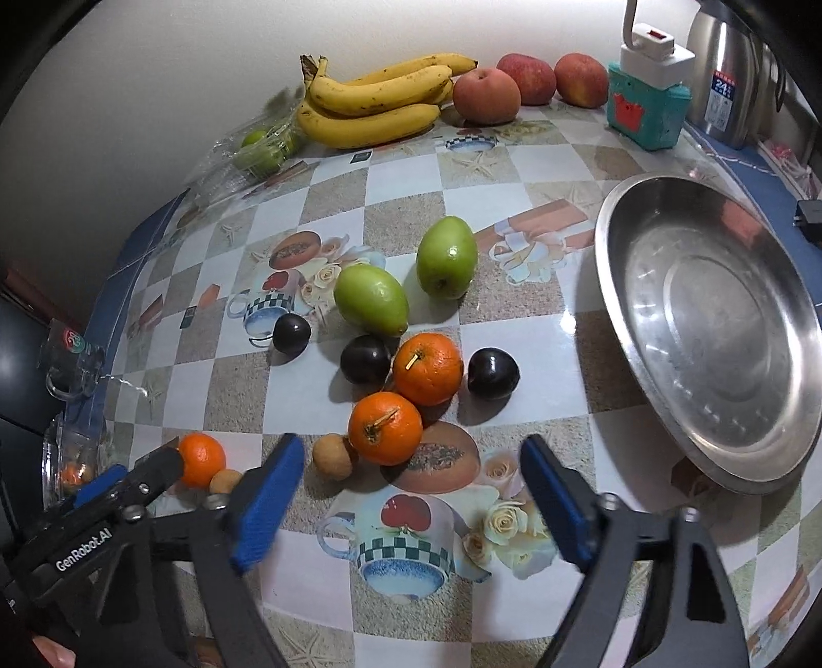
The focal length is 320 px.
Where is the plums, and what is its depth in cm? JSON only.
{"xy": [492, 373], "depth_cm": 14.8}
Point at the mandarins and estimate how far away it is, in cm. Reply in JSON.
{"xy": [386, 427], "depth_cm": 14.0}
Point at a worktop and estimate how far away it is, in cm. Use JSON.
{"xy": [514, 329], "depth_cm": 17.5}
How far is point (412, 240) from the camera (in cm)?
21.9
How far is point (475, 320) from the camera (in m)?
0.18
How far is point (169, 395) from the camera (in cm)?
22.9
